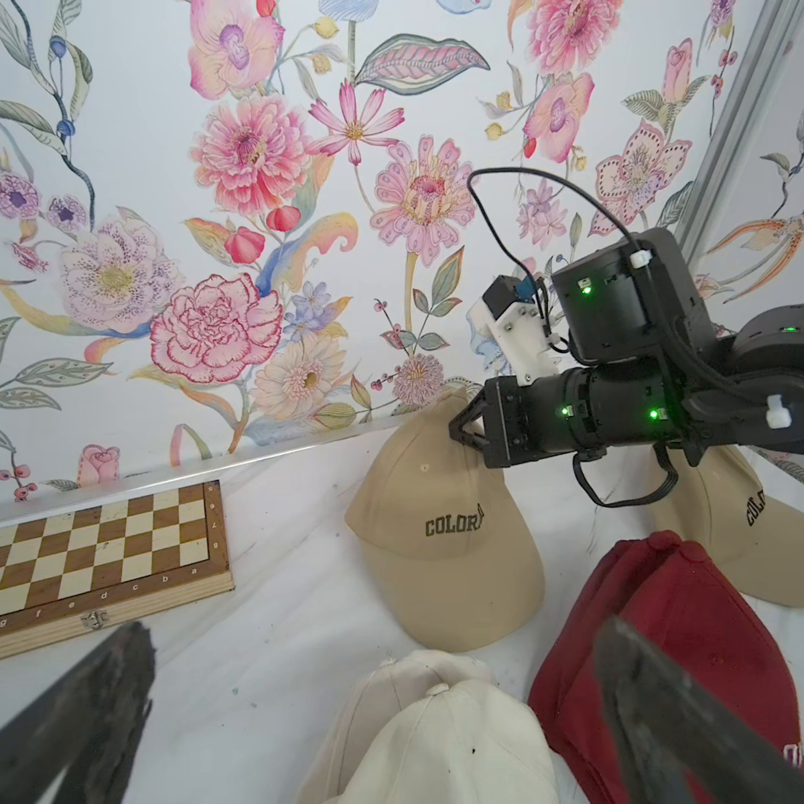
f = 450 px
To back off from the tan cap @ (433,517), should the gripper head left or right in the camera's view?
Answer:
Left.
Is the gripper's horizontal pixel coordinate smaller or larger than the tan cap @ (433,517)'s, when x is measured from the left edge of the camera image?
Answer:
Smaller.
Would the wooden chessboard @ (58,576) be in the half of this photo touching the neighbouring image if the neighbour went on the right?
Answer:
No.
